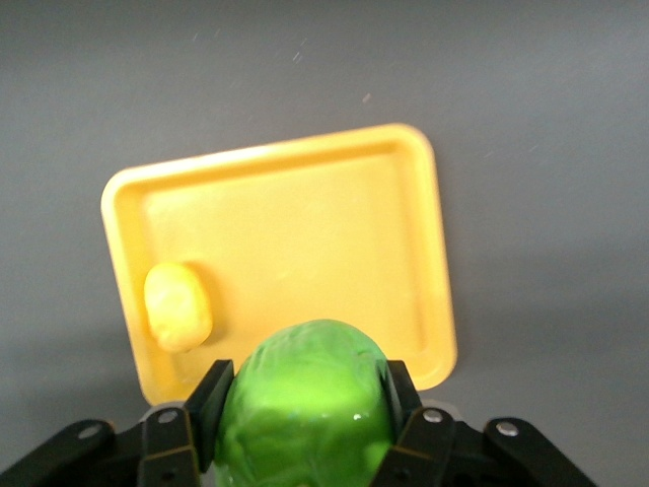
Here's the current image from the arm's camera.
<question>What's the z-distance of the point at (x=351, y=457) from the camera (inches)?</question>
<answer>approx. 4.4 inches</answer>
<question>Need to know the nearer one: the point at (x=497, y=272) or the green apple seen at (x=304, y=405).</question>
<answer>the green apple seen at (x=304, y=405)</answer>
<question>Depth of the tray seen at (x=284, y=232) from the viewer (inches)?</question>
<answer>approx. 16.0 inches</answer>
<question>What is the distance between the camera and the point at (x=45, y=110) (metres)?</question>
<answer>approx. 0.407 metres</answer>
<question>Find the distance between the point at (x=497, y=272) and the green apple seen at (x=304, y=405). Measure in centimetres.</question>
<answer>approx. 34.3 centimetres</answer>
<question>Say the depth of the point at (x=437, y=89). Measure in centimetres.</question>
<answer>approx. 38.4 centimetres</answer>
